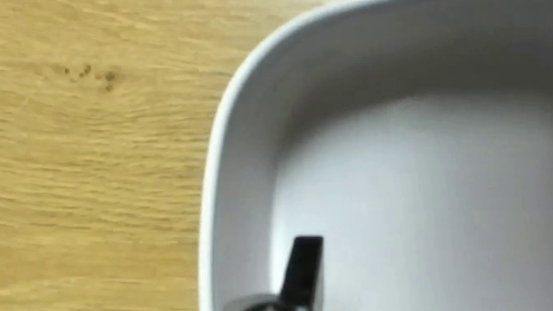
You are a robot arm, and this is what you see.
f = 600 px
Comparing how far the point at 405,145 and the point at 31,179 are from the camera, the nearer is the point at 405,145.
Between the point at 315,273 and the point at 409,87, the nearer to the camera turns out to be the point at 315,273.
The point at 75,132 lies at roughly 252 mm from the camera.
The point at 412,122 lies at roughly 218 mm from the camera.
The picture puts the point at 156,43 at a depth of 247 mm.
